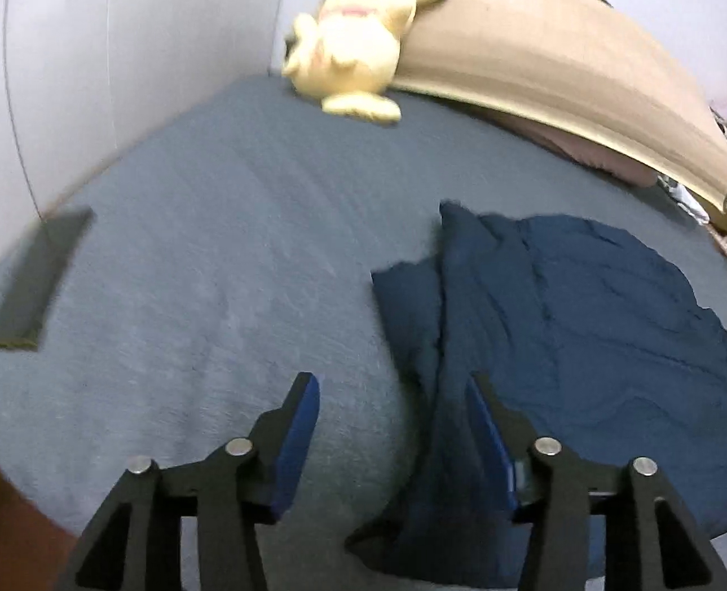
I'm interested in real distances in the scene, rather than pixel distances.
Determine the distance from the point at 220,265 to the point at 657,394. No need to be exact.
about 0.34 meters
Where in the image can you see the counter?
not in this picture
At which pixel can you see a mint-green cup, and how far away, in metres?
can't see any mint-green cup
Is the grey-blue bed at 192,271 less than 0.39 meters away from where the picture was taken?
yep
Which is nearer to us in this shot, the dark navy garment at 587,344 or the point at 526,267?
the dark navy garment at 587,344
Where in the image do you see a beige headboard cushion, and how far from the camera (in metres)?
559,51, 0.50 meters
